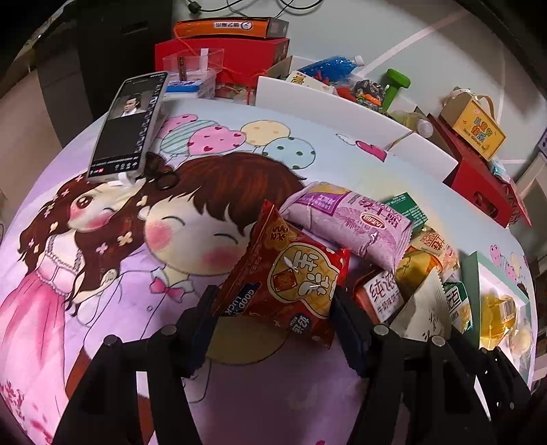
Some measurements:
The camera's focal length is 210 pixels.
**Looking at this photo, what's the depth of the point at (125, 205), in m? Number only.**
0.153

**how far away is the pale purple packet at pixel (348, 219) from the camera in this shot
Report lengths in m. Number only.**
0.138

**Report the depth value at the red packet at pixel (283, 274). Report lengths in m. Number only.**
0.104

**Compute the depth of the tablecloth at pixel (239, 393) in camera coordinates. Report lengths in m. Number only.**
0.104

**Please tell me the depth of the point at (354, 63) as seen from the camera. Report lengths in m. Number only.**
0.365

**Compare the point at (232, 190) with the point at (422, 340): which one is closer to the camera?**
point at (422, 340)

